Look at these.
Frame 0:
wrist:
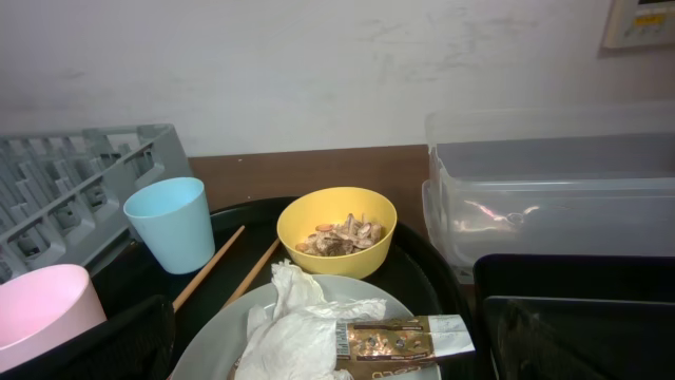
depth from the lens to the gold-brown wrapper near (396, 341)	22.4 cm
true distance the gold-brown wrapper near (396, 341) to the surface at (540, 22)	50.7 cm
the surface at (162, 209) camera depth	37.1 cm
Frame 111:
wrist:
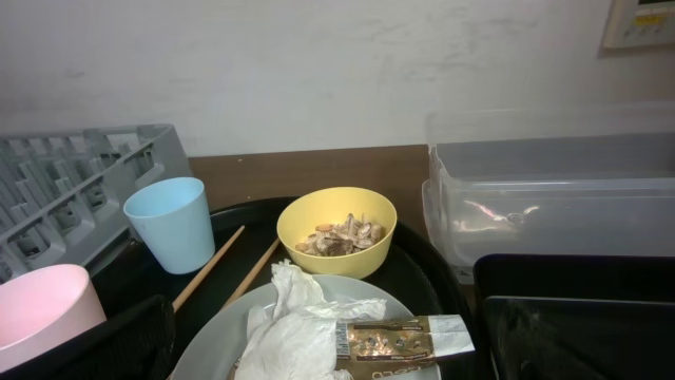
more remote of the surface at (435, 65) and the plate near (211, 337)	the surface at (435, 65)
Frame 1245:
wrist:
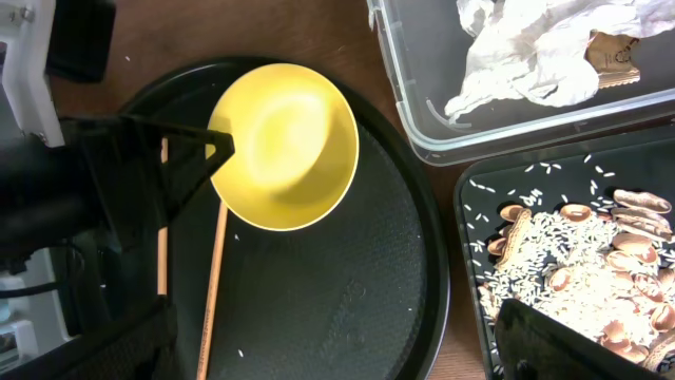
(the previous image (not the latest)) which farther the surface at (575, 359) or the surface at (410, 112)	the surface at (410, 112)
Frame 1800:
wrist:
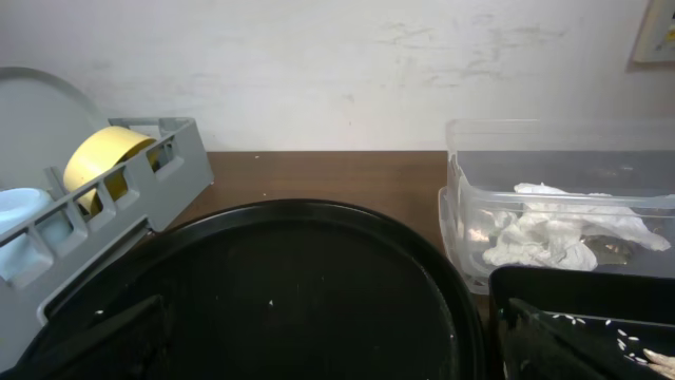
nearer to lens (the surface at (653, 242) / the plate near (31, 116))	the surface at (653, 242)
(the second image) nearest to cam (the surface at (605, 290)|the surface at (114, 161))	the surface at (605, 290)
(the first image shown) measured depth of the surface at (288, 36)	53.9 cm
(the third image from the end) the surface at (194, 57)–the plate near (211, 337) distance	47.2 cm
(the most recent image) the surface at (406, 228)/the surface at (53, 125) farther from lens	the surface at (53, 125)
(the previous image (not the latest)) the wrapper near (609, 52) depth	21.5 cm
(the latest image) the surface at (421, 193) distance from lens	48.1 cm
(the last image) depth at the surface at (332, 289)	32.9 cm
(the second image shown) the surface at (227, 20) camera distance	53.6 cm
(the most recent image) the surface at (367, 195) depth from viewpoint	48.5 cm
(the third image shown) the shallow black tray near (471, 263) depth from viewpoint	26.3 cm
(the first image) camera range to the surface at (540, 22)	49.4 cm
